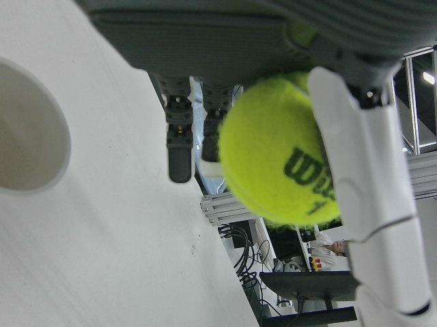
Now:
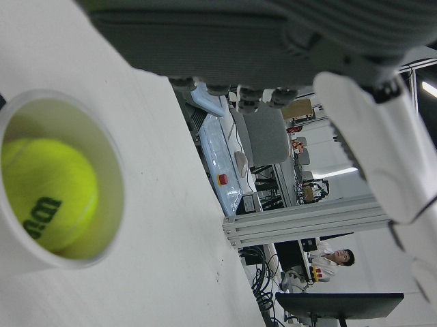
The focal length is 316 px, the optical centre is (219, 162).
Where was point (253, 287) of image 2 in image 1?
[236, 266]
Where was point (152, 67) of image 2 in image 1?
on the gripper
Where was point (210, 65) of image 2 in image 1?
on the gripper
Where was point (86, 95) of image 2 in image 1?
[51, 71]
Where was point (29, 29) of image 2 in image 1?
out of view
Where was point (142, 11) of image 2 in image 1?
on the gripper
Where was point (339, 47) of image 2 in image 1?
on the gripper
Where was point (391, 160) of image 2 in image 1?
moved
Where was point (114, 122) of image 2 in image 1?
[81, 98]
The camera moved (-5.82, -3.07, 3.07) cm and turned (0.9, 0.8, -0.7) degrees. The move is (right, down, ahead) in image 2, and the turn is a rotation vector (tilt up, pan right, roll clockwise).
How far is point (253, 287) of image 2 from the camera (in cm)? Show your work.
Same point in image 1: (236, 266)
Lens distortion: small
Corrected for the turn = (236, 266) rotated by (-0.9, -0.8, 0.7) degrees = (230, 272)
Disparity in x = 230 − 253 = -23 px
Pixels from centre = 230 − 219 = 11 px
Depth = (focal length × move right − pixels from centre × move ahead) / disparity = (316 × (-5.82) − 11 × 3.07) / (-23) = (-1839.12 − 33.77) / (-23) = -1872.89 / (-23) = 81.4 cm
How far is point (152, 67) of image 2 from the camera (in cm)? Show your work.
Same point in image 1: it moves with the camera, so can't triangulate
Depth by eye ≈ 9.2 cm
